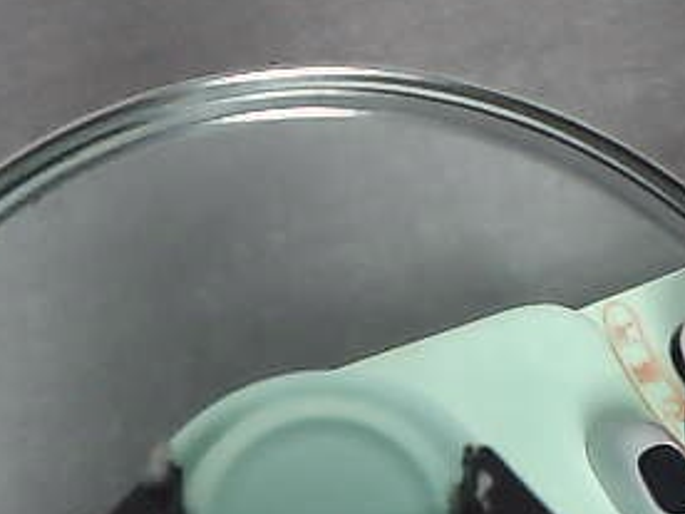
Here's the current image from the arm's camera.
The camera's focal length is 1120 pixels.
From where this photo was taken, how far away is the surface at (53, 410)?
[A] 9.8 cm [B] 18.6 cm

B

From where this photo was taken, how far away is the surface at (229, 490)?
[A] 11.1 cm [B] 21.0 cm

A

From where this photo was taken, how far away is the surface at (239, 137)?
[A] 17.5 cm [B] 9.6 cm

A

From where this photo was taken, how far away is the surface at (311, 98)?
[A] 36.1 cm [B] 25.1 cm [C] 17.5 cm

C

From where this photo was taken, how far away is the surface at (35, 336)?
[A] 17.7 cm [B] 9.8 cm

A

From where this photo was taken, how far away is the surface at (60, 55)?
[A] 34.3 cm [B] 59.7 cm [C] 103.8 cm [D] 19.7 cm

B

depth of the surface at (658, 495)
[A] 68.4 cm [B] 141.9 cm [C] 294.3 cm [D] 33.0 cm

D

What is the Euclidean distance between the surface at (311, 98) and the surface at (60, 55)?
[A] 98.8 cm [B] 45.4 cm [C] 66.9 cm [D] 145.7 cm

B

